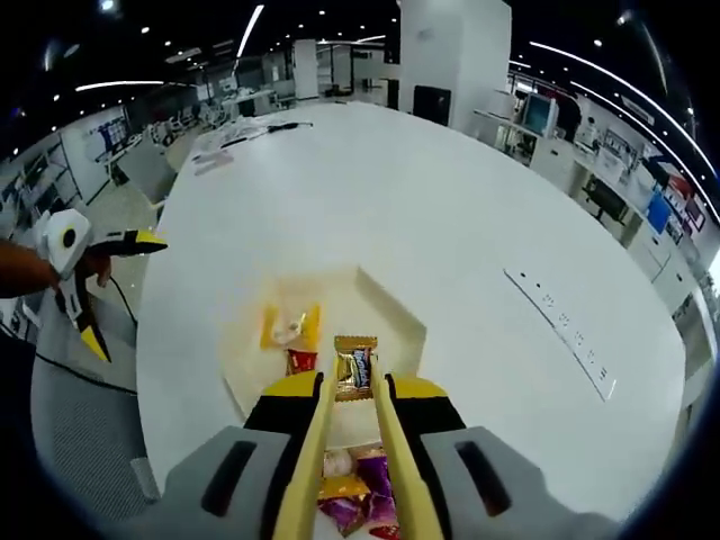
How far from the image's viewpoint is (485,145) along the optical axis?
2.604 feet

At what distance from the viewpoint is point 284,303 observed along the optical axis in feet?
0.919

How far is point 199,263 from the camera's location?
0.345 meters

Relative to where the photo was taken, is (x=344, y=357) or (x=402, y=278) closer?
(x=344, y=357)

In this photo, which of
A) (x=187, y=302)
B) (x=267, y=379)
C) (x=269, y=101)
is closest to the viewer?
(x=267, y=379)

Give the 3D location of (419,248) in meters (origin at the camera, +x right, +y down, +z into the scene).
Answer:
(0.097, -0.037, 0.364)

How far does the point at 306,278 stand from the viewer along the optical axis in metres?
0.286

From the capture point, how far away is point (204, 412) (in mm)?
193

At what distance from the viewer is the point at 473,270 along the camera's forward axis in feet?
1.089

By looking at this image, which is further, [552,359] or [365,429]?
[552,359]

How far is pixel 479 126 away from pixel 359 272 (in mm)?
3048

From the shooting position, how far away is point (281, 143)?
740 mm

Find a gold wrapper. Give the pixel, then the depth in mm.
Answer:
[356,367], 125 mm

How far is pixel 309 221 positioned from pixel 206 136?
46.60 inches

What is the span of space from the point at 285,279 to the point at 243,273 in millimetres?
97

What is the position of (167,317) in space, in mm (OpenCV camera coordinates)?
(-288, 70, 271)

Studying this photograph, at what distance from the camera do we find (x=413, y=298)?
0.986 ft

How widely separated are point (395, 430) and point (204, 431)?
0.248 meters
